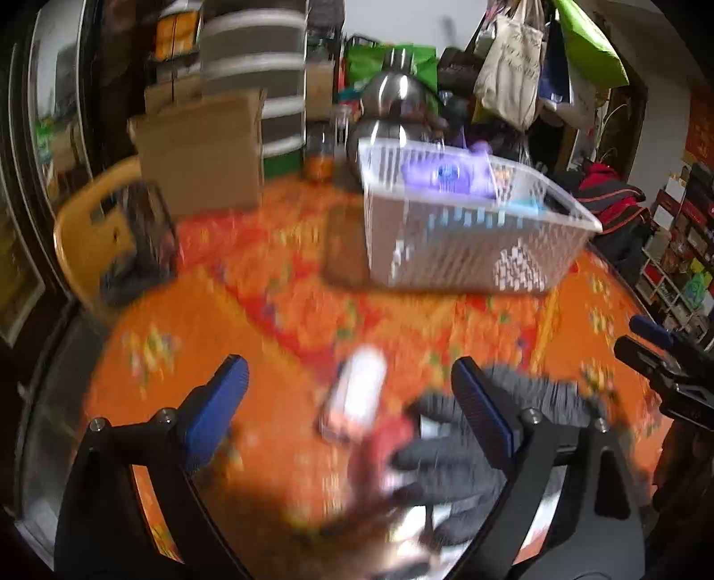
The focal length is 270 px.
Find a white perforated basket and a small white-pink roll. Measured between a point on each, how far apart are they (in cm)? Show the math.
White perforated basket: pixel (469, 241), depth ≈ 24.6 cm
Small white-pink roll: pixel (357, 395), depth ≈ 18.3 cm
Gap across the image ≈ 16.2 cm
Depth gap = 24.6 - 18.3 = 6.3 cm
Straight-line distance = √(gap across the image² + depth gap²) = √(16.2² + 6.3²) = 17.4 cm
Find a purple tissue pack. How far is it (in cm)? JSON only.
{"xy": [446, 176], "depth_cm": 30.3}
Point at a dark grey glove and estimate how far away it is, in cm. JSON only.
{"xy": [451, 451], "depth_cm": 15.3}
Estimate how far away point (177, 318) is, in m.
0.257
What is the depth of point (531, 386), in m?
0.180
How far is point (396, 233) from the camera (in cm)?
24.6
